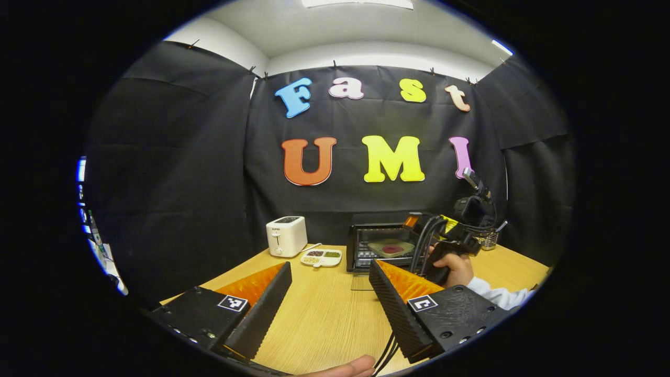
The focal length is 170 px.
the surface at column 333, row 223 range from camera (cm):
84
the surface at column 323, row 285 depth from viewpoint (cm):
42
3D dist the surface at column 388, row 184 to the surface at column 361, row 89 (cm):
70
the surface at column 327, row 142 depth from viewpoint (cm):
88
